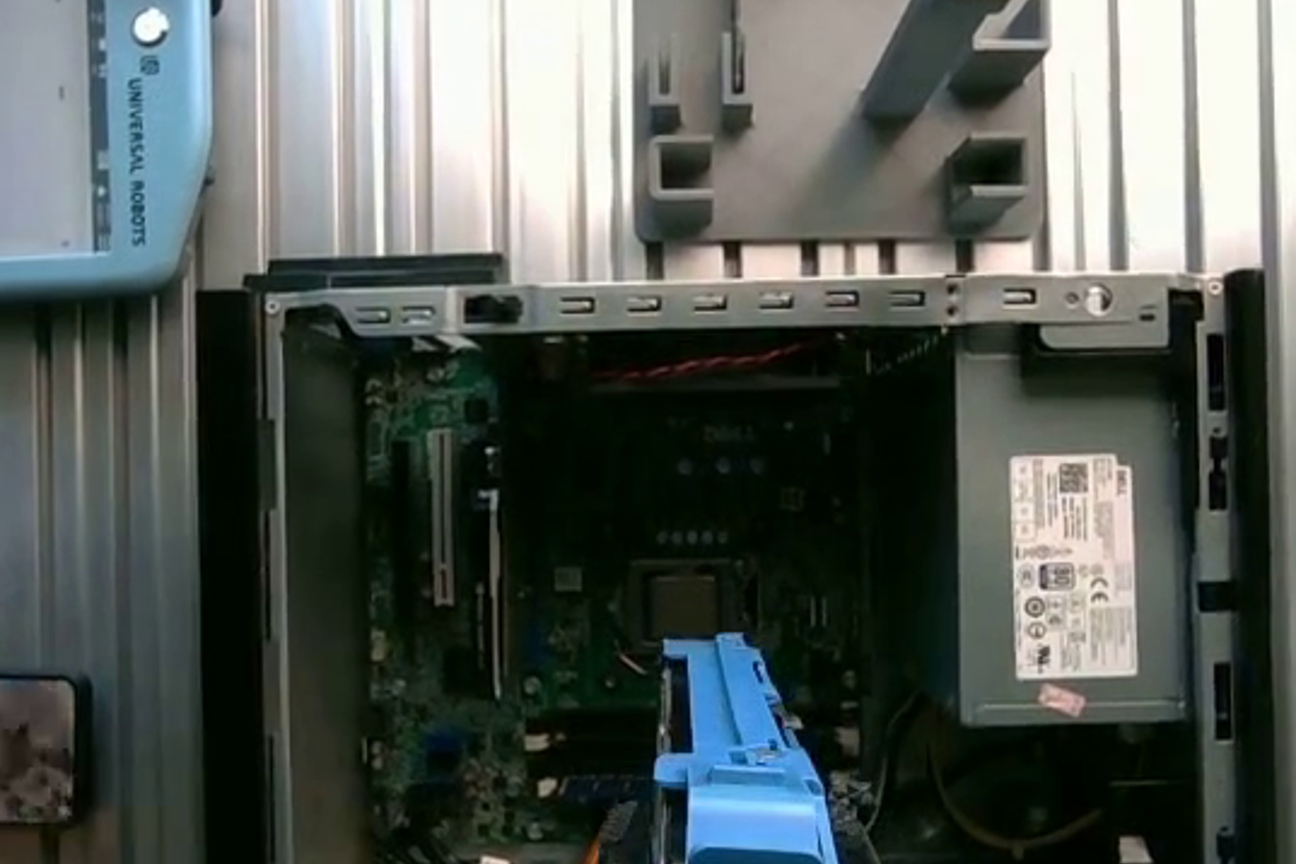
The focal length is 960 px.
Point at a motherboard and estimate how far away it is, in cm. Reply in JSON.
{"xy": [565, 520], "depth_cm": 47.3}
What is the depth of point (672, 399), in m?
0.472
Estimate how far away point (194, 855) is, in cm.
48.8
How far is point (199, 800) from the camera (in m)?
0.488
